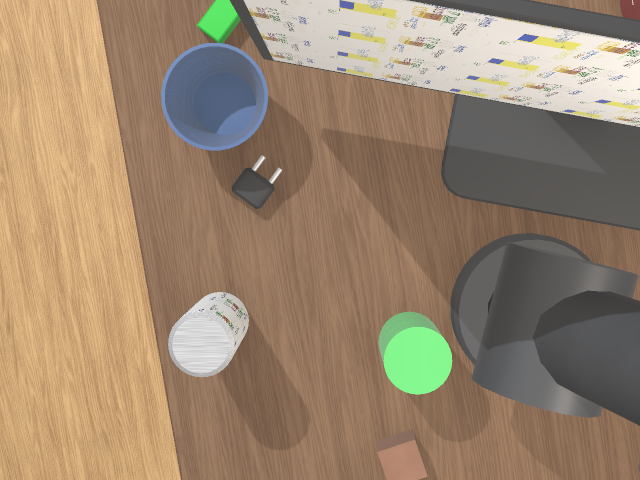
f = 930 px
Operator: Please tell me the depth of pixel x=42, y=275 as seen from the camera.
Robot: Around 177.6 centimetres.
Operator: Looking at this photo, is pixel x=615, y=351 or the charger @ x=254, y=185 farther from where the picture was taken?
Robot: Farther: the charger @ x=254, y=185
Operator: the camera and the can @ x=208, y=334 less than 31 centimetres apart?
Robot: No.
